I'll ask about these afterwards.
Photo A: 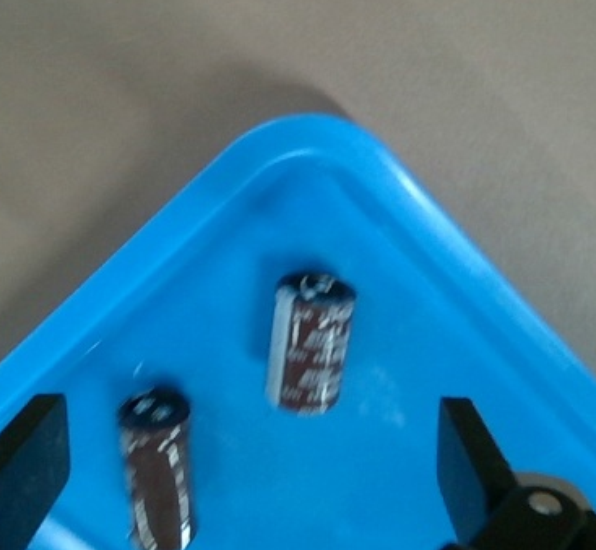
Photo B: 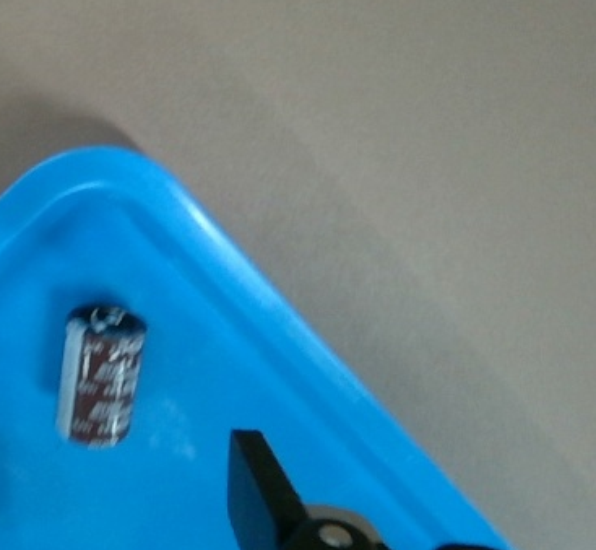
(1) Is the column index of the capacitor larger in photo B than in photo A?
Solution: No
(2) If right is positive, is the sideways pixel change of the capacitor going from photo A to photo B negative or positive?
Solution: Negative
